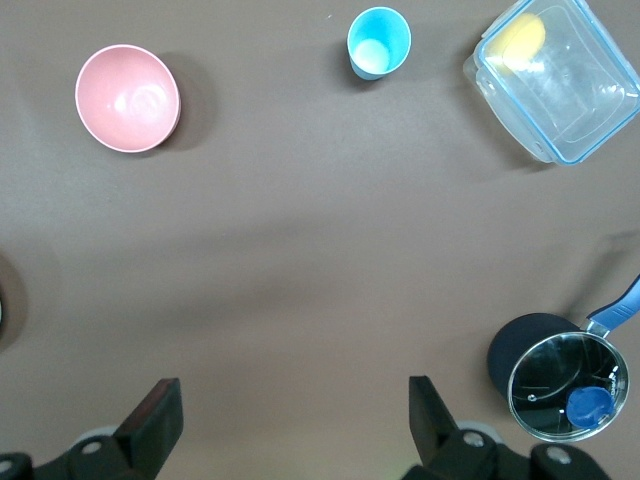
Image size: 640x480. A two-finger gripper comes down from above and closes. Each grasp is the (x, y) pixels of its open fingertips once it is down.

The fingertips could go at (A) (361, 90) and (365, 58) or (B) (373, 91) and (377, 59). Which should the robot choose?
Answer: A

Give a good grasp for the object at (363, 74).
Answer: [[354, 81], [366, 64]]

